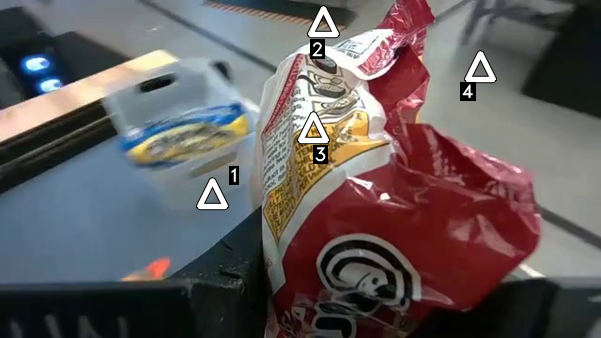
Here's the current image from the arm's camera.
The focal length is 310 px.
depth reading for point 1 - 35.3 centimetres.
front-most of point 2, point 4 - Point 4.
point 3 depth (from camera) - 7.7 centimetres.
